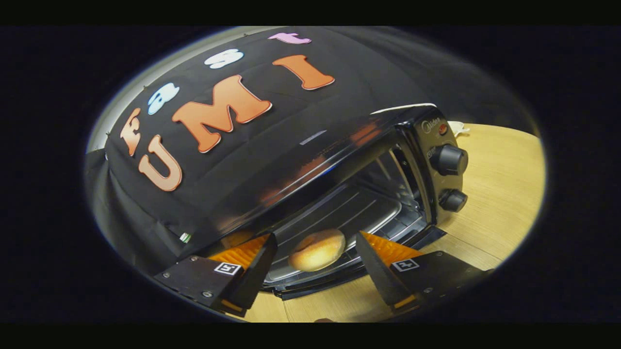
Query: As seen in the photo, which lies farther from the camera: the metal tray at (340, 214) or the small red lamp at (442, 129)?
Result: metal tray
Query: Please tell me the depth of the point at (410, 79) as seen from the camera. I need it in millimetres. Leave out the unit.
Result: 577
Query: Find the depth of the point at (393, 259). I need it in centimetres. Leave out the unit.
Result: 8.2
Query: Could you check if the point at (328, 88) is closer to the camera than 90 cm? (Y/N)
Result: Y
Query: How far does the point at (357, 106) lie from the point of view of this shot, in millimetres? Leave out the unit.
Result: 587
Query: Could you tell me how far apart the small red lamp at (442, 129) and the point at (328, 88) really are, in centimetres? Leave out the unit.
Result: 58.1
